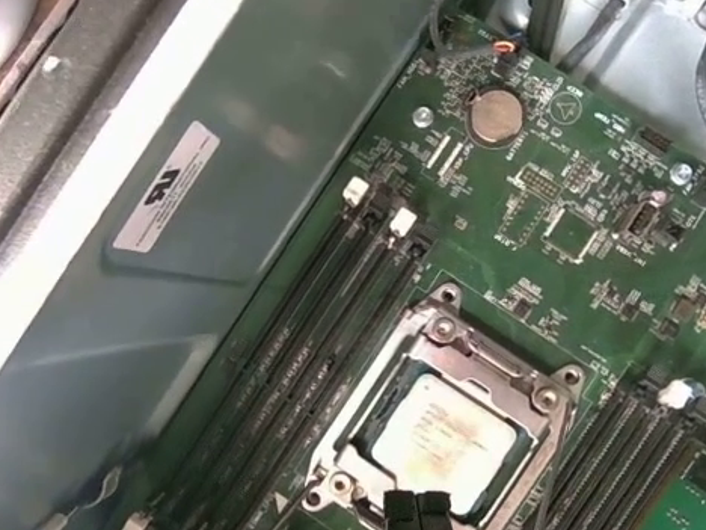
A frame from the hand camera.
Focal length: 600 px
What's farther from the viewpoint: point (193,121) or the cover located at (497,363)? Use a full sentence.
Of point (193,121) and the cover located at (497,363), the camera is farther from the cover located at (497,363).
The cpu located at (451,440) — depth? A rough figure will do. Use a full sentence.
The depth of the cpu located at (451,440) is 22 cm.
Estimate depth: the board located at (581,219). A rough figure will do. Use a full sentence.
The estimated depth of the board located at (581,219) from the camera is 23 cm.
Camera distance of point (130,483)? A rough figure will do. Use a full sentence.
The range from the camera to point (130,483) is 23 cm.
